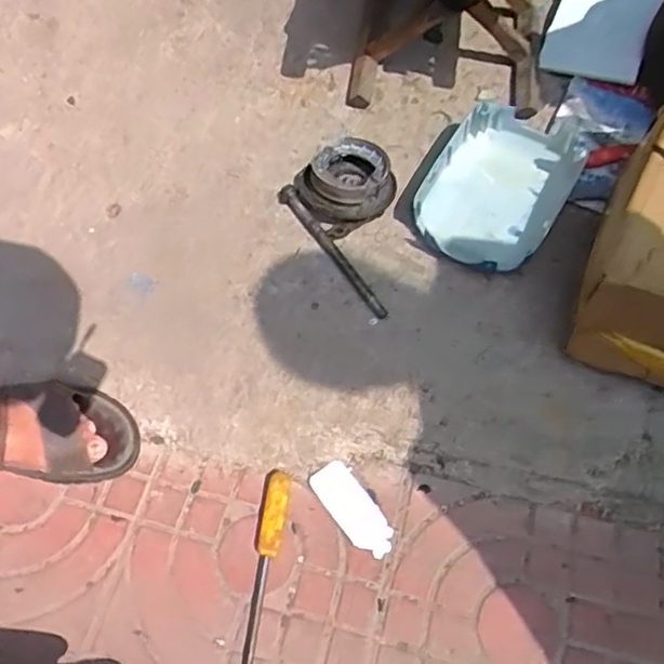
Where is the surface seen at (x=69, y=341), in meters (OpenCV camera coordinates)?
(-0.338, 0.012, 0.853)

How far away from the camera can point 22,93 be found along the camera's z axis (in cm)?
106.2

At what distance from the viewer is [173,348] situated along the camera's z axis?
85.0 cm

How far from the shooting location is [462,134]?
38.10 inches

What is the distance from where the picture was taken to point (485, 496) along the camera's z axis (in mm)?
790

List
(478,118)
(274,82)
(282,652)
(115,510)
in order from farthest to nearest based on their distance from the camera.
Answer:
(274,82), (478,118), (115,510), (282,652)

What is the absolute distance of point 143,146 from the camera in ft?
3.278

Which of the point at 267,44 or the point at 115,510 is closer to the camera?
the point at 115,510

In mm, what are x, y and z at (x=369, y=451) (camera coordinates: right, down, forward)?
(46, 147, 811)

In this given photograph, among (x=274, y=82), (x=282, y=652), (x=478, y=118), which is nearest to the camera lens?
(x=282, y=652)

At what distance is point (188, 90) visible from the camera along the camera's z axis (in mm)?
1064

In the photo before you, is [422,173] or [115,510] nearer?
[115,510]

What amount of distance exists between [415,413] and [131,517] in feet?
1.184

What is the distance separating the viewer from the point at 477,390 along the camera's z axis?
0.796m

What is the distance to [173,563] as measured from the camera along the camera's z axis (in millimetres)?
759

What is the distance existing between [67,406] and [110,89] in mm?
567

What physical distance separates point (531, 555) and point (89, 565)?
507mm

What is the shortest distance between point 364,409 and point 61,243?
1.588 ft

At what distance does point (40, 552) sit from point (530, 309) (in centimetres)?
66.9

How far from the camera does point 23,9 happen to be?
1.136 metres

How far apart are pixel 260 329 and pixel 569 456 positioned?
40.7 cm

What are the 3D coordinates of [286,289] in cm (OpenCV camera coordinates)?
(-6.1, -5.7, 87.6)

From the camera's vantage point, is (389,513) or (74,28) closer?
(389,513)
